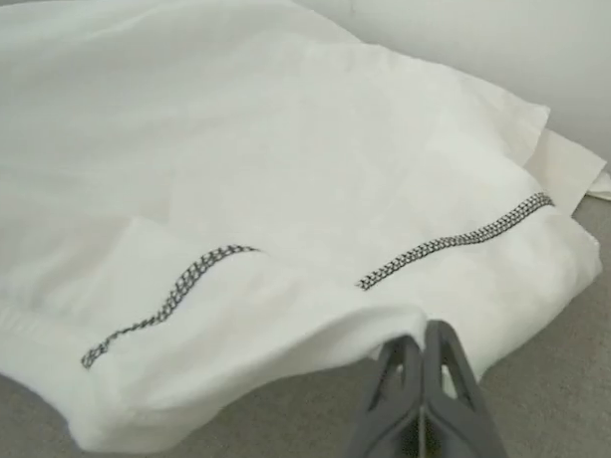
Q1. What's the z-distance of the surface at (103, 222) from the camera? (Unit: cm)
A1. 20.3 cm.

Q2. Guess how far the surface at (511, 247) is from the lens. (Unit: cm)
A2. 18.4 cm.

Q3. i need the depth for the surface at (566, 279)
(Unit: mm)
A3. 174 mm.

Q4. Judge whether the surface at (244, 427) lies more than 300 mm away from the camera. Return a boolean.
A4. False

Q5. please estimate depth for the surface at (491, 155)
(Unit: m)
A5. 0.235 m.

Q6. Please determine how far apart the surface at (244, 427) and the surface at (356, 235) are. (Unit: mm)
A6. 91 mm.

